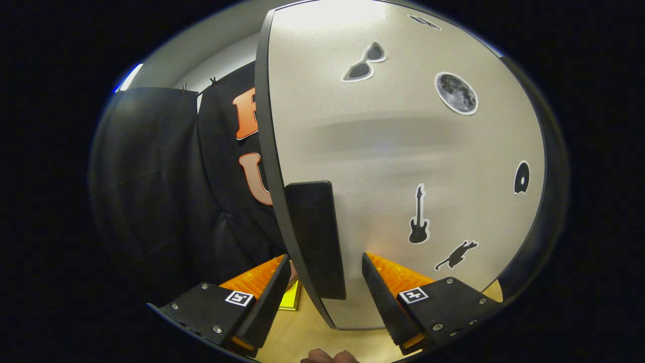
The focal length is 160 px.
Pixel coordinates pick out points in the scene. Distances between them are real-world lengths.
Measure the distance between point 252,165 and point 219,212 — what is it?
1.252 feet

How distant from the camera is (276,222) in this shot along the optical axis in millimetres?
745

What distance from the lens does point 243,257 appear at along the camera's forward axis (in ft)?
2.599

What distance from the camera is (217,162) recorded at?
73.3cm

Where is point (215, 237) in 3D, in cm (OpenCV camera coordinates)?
(-61.2, 30.8, 71.6)

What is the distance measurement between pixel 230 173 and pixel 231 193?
0.120 metres

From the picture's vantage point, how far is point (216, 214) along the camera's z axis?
750 millimetres

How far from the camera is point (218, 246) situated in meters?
0.715

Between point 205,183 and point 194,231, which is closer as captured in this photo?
point 194,231

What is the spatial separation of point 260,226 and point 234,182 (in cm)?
29.3

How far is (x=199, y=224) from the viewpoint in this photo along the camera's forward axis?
2.192 feet

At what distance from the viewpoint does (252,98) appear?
610 millimetres

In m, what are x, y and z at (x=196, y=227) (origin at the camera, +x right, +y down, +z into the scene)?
(-0.695, 0.241, 0.651)

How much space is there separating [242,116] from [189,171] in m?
0.451

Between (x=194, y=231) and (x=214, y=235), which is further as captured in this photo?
(x=214, y=235)

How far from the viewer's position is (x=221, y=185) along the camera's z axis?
2.482 feet
